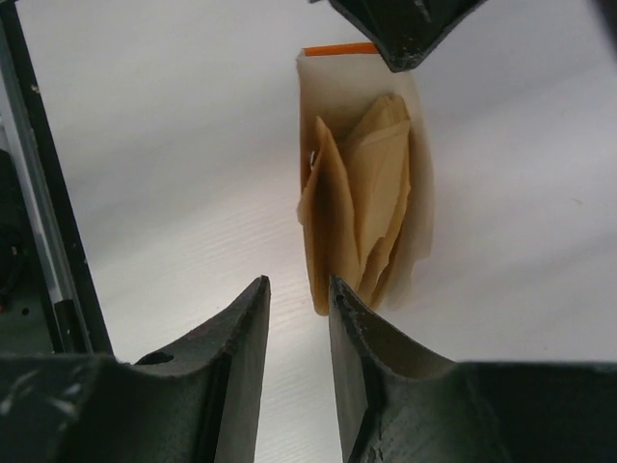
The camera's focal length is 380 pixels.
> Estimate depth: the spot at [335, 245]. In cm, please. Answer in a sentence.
The range from the camera to the spot at [335, 245] is 20.8 cm.
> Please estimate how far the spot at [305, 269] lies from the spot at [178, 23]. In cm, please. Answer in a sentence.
From the spot at [305, 269] to the spot at [178, 23] it is 24.8 cm.
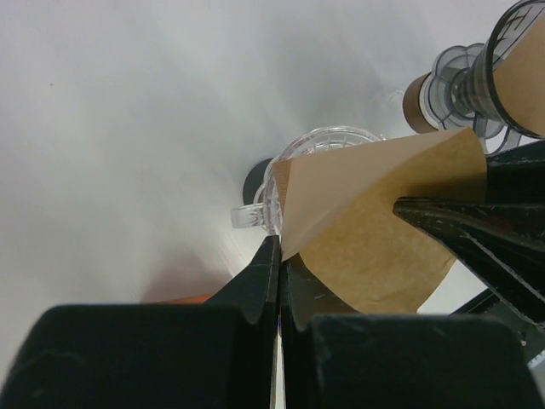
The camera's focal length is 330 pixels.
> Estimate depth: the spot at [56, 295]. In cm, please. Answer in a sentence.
The range from the camera to the spot at [56, 295] is 37.6 cm.
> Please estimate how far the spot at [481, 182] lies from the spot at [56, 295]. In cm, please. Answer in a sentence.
From the spot at [481, 182] to the spot at [56, 295] it is 42.8 cm.
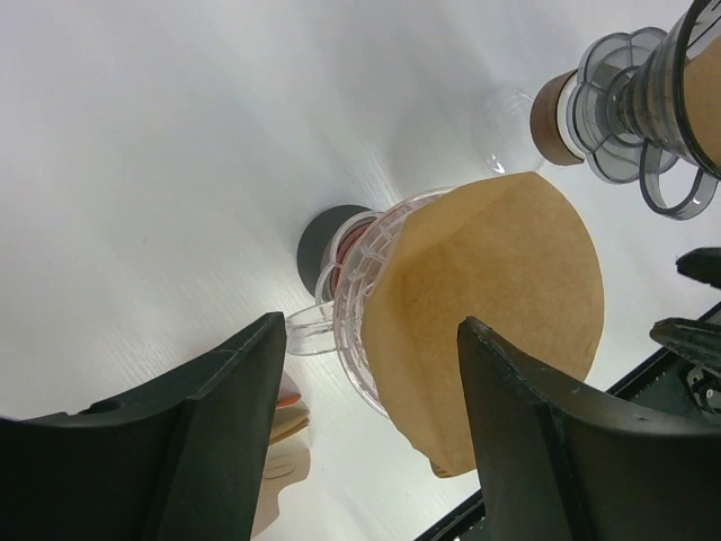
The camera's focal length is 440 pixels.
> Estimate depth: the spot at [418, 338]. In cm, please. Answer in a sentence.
The range from the camera to the spot at [418, 338] is 15.8 cm.
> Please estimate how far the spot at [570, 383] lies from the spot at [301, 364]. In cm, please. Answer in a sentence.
From the spot at [570, 383] to the spot at [301, 364] it is 31.9 cm.
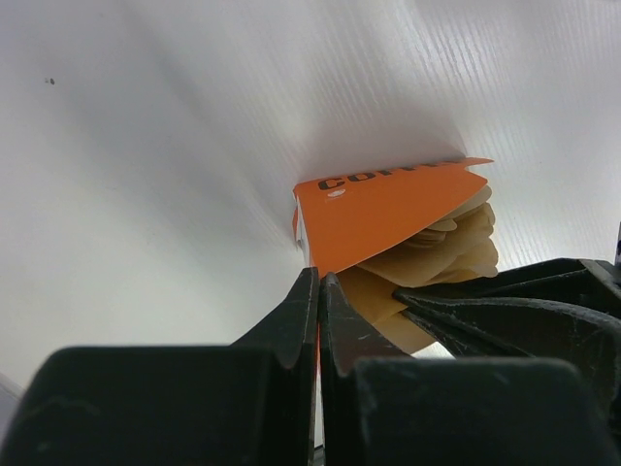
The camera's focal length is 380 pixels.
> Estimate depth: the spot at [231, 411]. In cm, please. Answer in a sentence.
The range from the camera to the spot at [231, 411] is 3.1 cm.
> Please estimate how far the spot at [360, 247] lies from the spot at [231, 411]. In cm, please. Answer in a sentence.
From the spot at [360, 247] to the spot at [231, 411] it is 13.5 cm.
